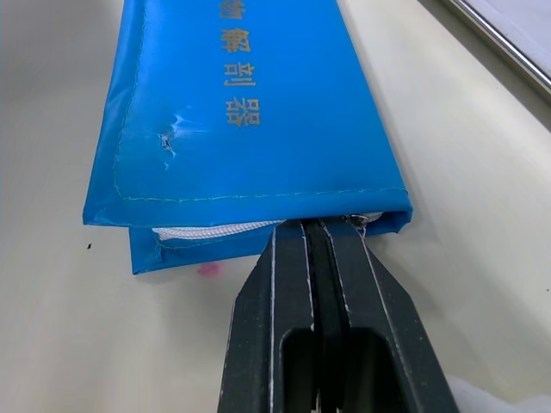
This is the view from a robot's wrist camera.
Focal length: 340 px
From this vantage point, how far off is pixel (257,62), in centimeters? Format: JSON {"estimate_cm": 12.3}
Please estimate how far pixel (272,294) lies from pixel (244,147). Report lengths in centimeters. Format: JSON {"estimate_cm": 5.3}
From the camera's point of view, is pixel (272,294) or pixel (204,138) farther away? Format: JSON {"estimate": "pixel (204,138)"}
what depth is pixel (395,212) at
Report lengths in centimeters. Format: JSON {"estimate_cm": 10.6}
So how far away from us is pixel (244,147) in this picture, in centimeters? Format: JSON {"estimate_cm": 10.2}
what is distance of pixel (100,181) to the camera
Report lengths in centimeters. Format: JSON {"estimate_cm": 9.2}
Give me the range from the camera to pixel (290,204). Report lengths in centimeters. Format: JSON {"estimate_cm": 9.1}
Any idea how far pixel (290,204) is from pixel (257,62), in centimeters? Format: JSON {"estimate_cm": 6.2}
